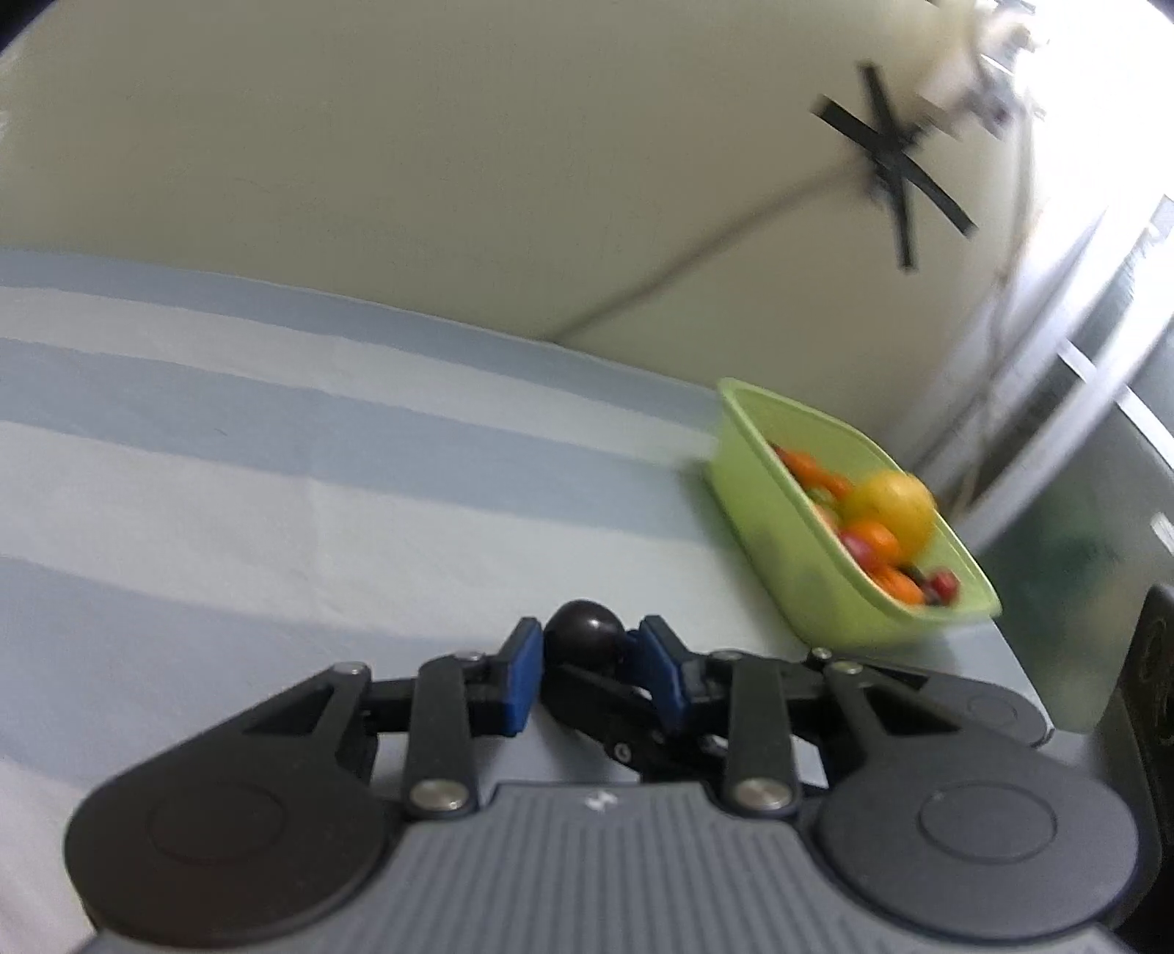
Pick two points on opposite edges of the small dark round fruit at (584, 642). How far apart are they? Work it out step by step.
Real span ≈ 1.9 cm
Opposite edges: (579, 667), (594, 601)
Span in the image = √((594 - 579)² + (667 - 601)²) = 68 px
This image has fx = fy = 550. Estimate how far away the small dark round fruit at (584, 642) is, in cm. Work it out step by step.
Depth = focal length × real span / span in the image = 550 × 1.9 / 68 = 15.4 cm
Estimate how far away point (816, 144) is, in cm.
31.9
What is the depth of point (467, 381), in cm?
28.9
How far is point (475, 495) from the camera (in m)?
0.22
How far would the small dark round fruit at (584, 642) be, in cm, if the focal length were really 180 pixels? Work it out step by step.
Depth = focal length × real span / span in the image = 180 × 1.9 / 68 = 5.0 cm
